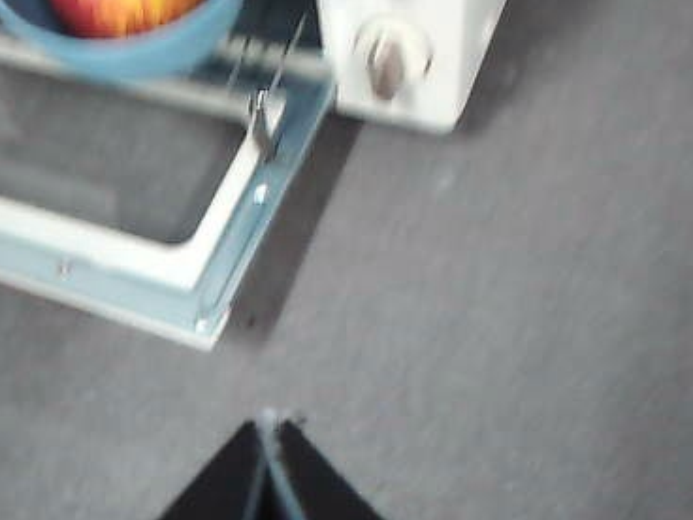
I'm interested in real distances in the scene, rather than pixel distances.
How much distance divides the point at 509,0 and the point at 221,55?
0.18 metres

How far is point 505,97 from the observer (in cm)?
48.7

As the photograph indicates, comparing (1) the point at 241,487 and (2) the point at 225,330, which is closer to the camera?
(1) the point at 241,487

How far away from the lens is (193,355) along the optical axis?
0.42 meters

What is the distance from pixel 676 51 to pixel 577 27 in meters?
0.06

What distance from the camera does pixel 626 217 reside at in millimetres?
444

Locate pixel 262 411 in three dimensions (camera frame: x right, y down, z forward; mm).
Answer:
(-40, 73, 403)

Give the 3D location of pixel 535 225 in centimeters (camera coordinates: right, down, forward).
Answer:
(9.6, -1.8, 44.5)

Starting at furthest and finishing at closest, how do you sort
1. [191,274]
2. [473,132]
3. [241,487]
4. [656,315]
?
[473,132], [656,315], [191,274], [241,487]

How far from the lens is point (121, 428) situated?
15.82 inches

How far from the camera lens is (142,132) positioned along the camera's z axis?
19.38 inches

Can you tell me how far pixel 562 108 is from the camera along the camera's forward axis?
1.576ft

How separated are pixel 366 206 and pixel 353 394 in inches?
4.22

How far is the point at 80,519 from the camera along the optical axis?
38.1cm

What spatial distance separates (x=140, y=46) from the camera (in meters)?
0.35

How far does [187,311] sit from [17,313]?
117 millimetres

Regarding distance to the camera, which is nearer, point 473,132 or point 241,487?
point 241,487

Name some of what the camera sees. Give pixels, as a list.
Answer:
- lowered door (40,196)
